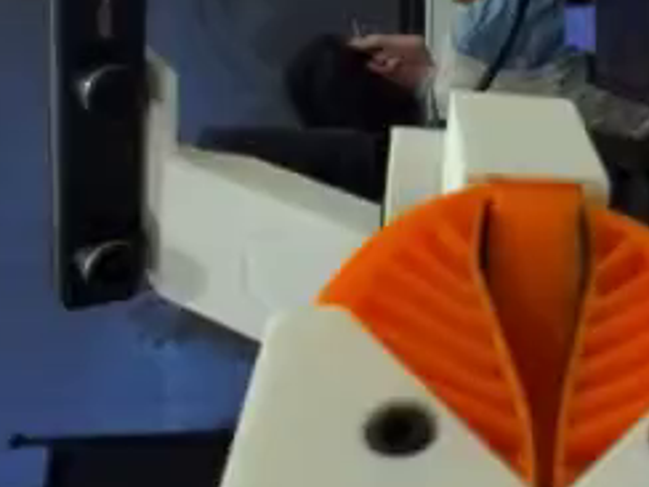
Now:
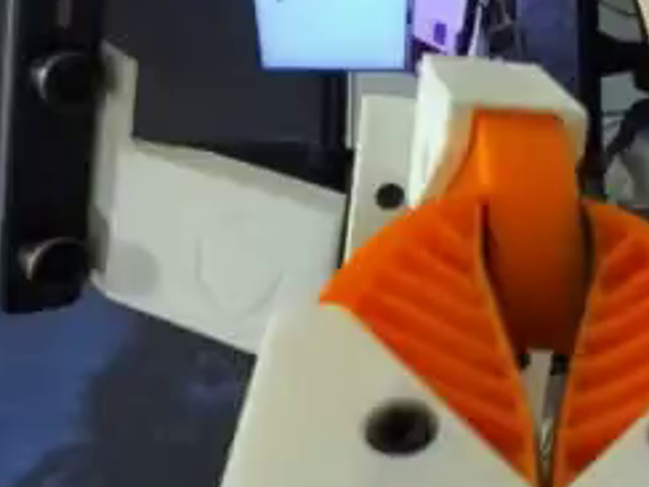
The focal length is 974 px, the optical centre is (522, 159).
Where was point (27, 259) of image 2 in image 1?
[84, 261]
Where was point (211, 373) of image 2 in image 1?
hidden
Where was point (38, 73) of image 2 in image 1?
[82, 84]
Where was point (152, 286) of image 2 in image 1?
[202, 291]
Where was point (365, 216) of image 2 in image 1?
hidden
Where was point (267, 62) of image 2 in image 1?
out of view
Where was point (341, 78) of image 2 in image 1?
out of view
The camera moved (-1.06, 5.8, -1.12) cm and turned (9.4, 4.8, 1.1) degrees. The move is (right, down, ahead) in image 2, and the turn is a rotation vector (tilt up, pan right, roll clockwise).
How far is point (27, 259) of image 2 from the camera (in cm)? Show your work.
Match in image 1: (84, 261)
Lens distortion: small
Corrected for the turn = (84, 261) rotated by (-9.4, -4.8, -1.1) degrees = (-31, 445)
Shift in y = 445 - 259 = 186 px
Pixels from centre = 445 - 159 = 286 px
Depth = (focal length * move down - pixels from centre * move ahead) / shift = (974 * 5.8 - 286 * (-1.12)) / 186 = (5649.2 - (-320.32)) / 186 = 5969.52 / 186 = 32.1 cm
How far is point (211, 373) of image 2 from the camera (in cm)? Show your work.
Match in image 1: hidden, so can't triangulate
Depth by eye ~ 203.5 cm
